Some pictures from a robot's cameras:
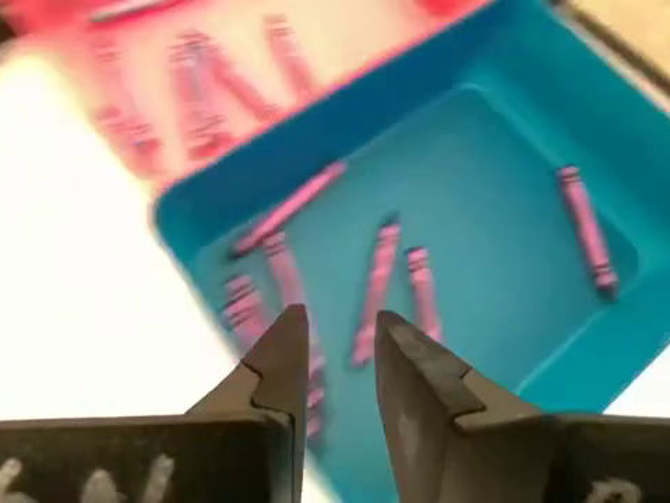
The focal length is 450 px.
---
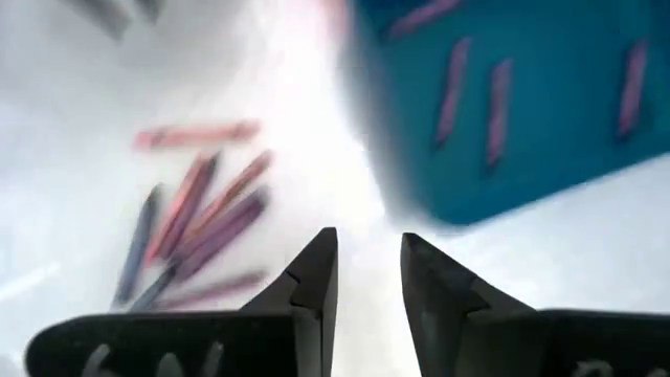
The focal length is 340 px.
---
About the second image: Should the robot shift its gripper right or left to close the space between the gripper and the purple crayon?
left
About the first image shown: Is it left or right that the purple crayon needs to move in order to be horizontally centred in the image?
left
